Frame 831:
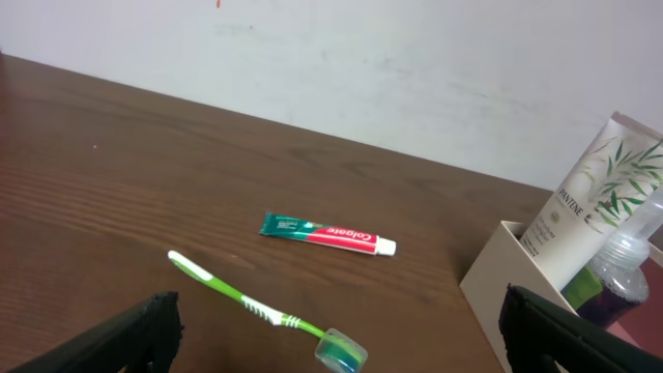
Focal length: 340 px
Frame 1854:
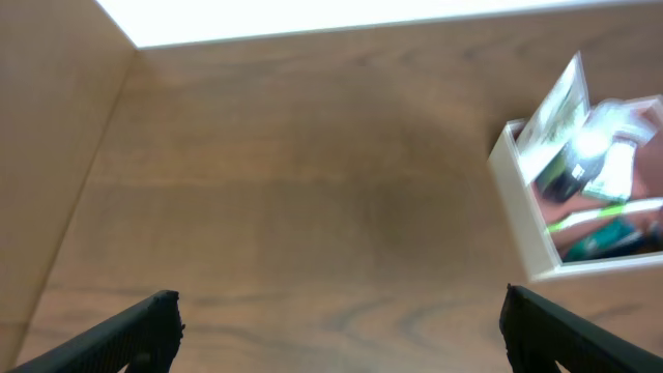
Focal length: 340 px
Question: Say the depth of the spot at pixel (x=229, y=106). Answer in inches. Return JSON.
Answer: {"value_in": 25.9}

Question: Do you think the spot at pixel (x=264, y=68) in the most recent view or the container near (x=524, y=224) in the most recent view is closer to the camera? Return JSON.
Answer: {"value": "container near (x=524, y=224) in the most recent view"}

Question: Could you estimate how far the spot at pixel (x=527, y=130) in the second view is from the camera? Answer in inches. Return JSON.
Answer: {"value_in": 15.8}

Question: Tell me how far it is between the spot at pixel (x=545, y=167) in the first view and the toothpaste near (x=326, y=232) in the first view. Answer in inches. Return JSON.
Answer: {"value_in": 19.4}

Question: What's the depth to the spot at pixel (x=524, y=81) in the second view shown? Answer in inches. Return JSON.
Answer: {"value_in": 22.2}

